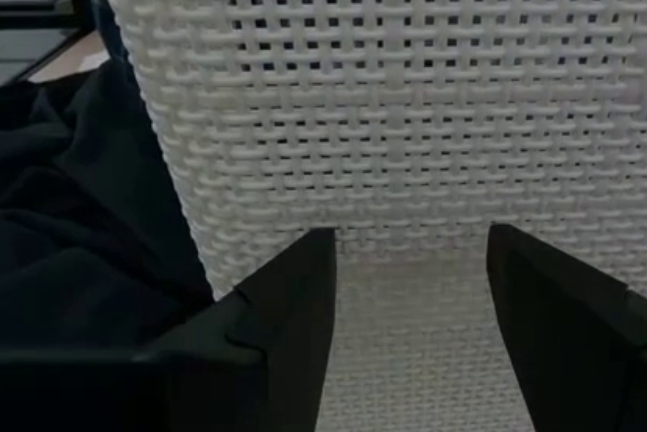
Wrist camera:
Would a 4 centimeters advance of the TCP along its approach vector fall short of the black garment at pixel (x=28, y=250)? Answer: yes
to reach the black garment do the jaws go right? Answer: no
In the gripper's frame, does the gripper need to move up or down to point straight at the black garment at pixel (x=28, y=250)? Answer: down
